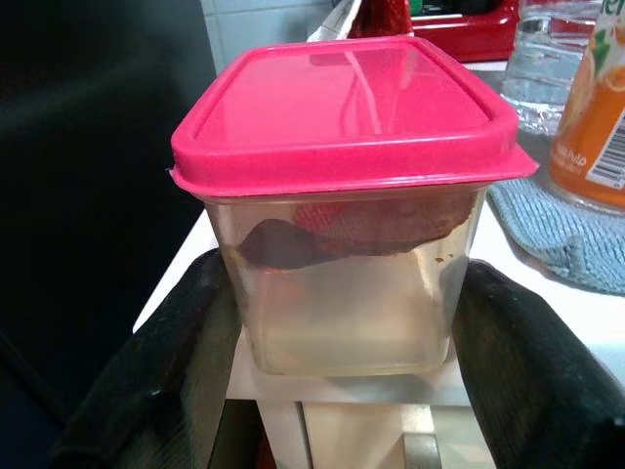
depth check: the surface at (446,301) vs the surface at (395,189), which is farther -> surface at (446,301)
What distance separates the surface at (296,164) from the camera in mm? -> 63
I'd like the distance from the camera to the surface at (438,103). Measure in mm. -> 79
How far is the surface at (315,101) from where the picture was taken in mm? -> 87
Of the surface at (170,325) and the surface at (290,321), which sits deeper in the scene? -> surface at (290,321)
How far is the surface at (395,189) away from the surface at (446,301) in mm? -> 34
